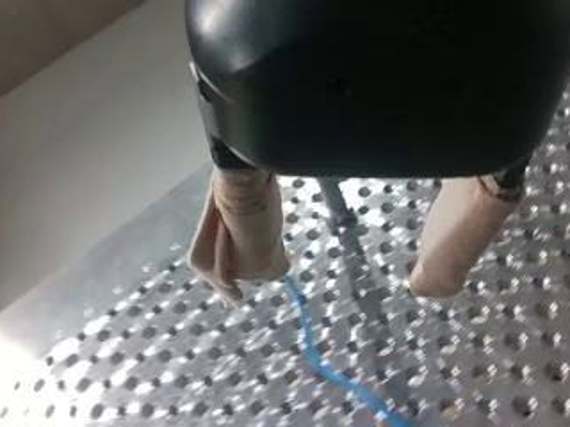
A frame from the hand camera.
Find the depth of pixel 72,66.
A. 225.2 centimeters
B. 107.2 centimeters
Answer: A
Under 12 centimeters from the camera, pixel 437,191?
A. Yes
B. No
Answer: B
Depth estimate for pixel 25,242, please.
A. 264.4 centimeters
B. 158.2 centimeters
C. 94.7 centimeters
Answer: B
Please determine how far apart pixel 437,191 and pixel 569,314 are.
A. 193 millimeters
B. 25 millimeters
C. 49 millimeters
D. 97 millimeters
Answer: D
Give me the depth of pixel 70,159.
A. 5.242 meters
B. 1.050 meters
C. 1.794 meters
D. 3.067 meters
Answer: C
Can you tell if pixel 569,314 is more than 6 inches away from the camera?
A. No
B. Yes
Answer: B
